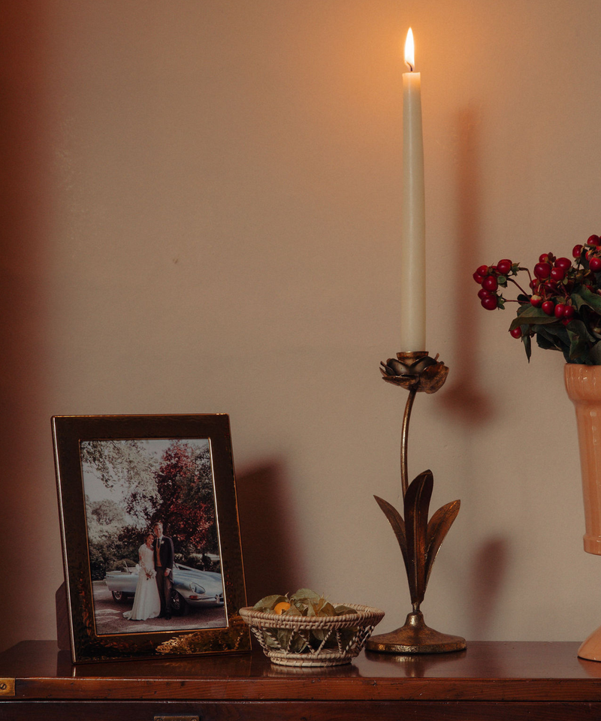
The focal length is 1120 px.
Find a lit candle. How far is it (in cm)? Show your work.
Pixel: (412, 212)
Edge pixels: (409, 28), (414, 350)
Span in pixels = sqrt((414 - 409)^2 + (350 - 28)^2) = 322 px
Actual span ≈ 30.0 cm
Distance from the camera = focal length * actual span / span in pixels = 1120 * 30.0 / 322 = 104.3 cm
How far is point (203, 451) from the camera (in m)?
1.069
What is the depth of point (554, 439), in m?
1.128
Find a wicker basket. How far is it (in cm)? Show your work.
Pixel: (313, 636)
Edge pixels: (256, 638), (370, 633)
Span in pixels = sqrt((370 - 256)^2 + (638 - 633)^2) = 114 px
Actual span ≈ 9.7 cm
Distance from the camera = focal length * actual span / span in pixels = 1120 * 9.7 / 114 = 95.3 cm
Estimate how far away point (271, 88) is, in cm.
119.4
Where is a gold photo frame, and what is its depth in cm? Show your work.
Pixel: (149, 535)
Edge pixels: (133, 416), (167, 655)
Span in pixels = sqrt((167 - 133)^2 + (655 - 416)^2) = 241 px
Actual span ≈ 22.3 cm
Distance from the camera = focal length * actual span / span in pixels = 1120 * 22.3 / 241 = 103.6 cm
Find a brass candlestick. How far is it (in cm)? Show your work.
Pixel: (415, 517)
Edge pixels: (415, 353), (418, 653)
Span in pixels = sqrt((418 - 415)^2 + (653 - 353)^2) = 300 px
Actual span ≈ 27.5 cm
Distance from the camera = focal length * actual span / span in pixels = 1120 * 27.5 / 300 = 102.7 cm
